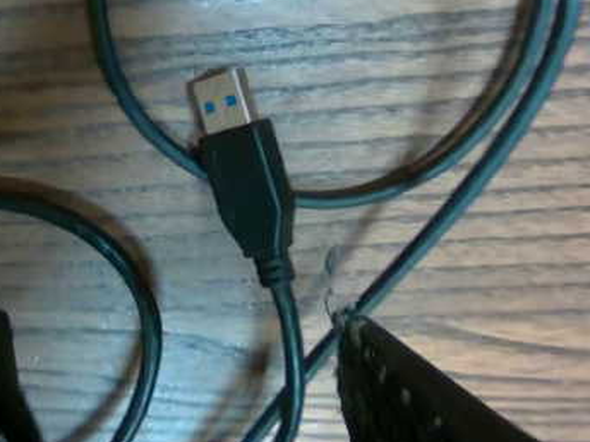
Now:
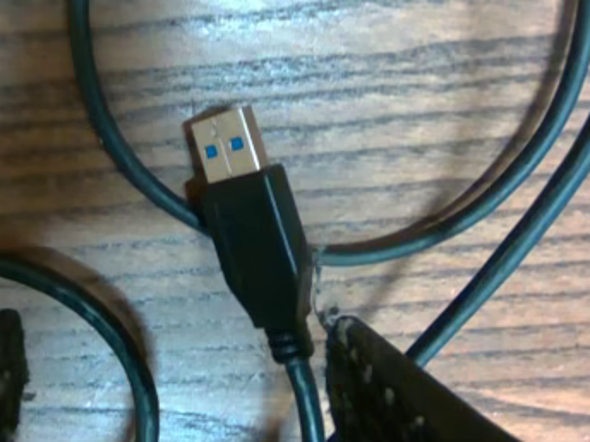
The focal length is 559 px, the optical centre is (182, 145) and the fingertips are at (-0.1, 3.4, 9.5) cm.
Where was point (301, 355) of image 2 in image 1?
[283, 280]
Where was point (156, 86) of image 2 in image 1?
[163, 51]
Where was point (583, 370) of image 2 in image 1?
[537, 306]
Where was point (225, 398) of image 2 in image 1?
[221, 323]
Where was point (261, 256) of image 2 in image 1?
[251, 198]
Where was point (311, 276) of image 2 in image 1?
[294, 217]
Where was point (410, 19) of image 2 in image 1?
out of view
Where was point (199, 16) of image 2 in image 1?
out of view
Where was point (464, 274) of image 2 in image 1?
[426, 219]
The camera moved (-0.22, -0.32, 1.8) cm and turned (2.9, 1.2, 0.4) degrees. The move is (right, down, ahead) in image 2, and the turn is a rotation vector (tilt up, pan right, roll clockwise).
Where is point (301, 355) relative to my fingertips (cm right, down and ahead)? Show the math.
Same point in image 1: (283, 280)
Lens distortion: small
Corrected for the turn = (283, 280) rotated by (-2.9, -1.2, -0.4) degrees = (273, 309)
Disparity in y = 309 - 355 = -46 px
Pixels from centre = 309 - 145 = 164 px
Depth = (focal length · move down - pixels from centre · move ahead) / disparity = (559 · (-0.32) - 164 · 1.8) / (-46) = (-178.88 - 295.2) / (-46) = -474.08 / (-46) = 10.3 cm
Right of the camera = (x - centre x) · depth / focal length = (301 - 182) · 10.3 / 559 = 2.2 cm
Down from the camera = (y - centre y) · depth / focal length = (355 - 145) · 10.3 / 559 = 3.9 cm
From the fingertips = (right, down, depth) - fingertips = (2.2, 3.9, 10.3) - (-0.1, 3.4, 9.5) = (2.3, 0.5, 0.8) cm
Between the fingers? maybe
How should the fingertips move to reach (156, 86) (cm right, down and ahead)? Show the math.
Same point in image 1: (163, 51)
Lens distortion: small
Corrected for the turn = (163, 51) rotated by (-2.9, -1.2, -0.4) degrees = (151, 80)
Disparity in y = 80 - 86 = -6 px, too small to triangulate
Depth by eye ≈ 11.0 cm
Right of the camera = (x - centre x) · depth / focal length = (156 - 182) · 11.0 / 559 = -0.5 cm
Down from the camera = (y - centre y) · depth / focal length = (86 - 145) · 11.0 / 559 = -1.2 cm
From the fingertips = (right, down, depth) - fingertips = (-0.5, -1.2, 11.0) - (-0.1, 3.4, 9.5) = (-0.4, -4.6, 1.5) cm
Between the fingers? no
